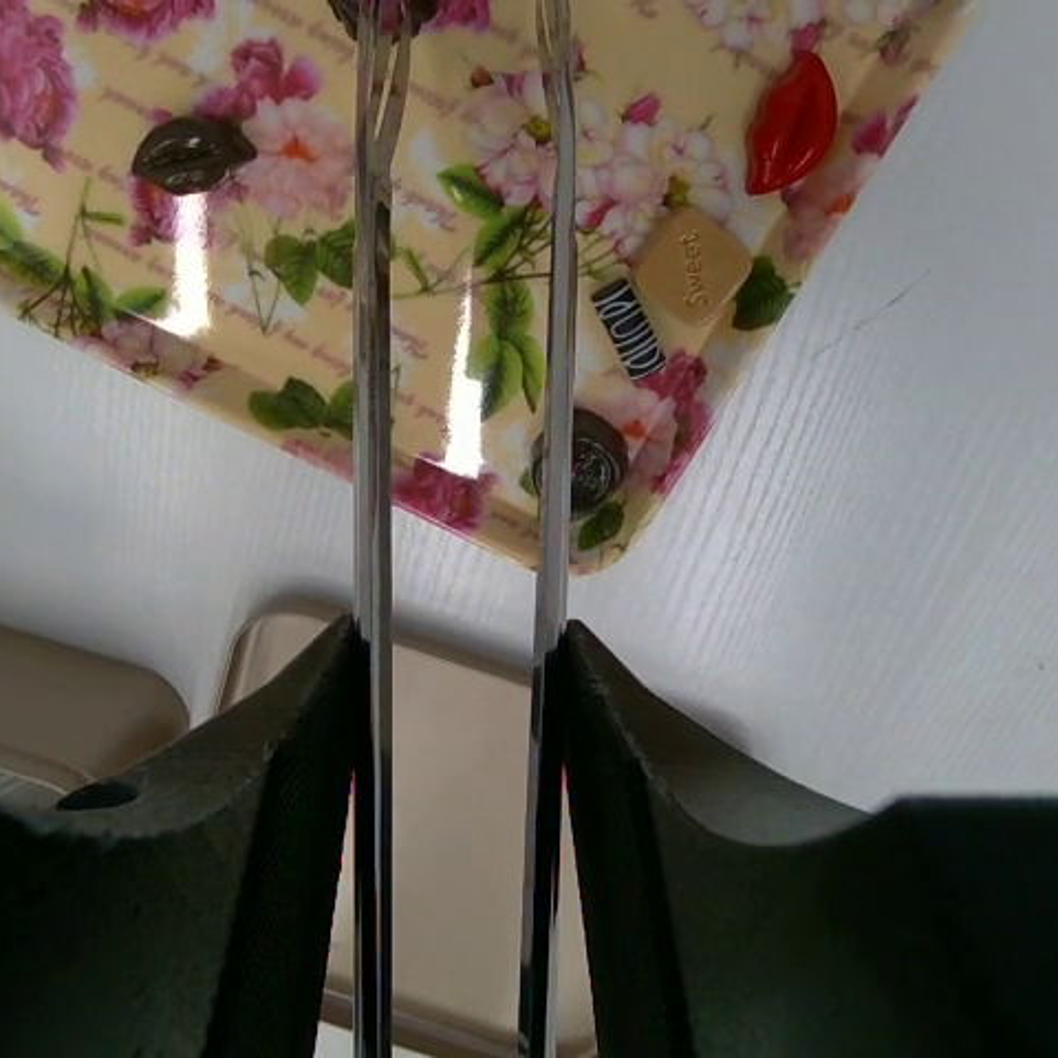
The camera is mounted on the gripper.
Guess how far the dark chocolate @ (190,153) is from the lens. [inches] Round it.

9 in

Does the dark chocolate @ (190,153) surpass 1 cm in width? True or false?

true

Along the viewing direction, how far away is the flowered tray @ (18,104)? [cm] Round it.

23 cm

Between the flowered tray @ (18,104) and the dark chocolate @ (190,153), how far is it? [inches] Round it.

2 in

